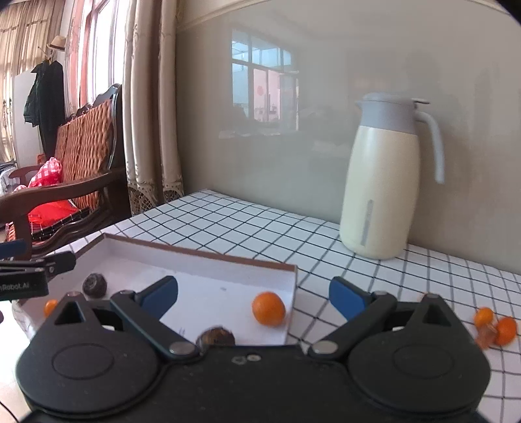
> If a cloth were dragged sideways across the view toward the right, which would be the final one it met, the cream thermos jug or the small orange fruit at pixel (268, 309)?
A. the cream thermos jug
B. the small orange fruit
A. the cream thermos jug
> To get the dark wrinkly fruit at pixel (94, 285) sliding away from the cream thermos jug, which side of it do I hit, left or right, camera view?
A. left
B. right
B. right
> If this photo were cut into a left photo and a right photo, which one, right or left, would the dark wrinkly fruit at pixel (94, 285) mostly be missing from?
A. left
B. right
B. right
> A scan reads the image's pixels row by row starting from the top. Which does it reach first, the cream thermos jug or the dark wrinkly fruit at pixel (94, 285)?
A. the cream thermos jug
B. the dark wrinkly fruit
A. the cream thermos jug
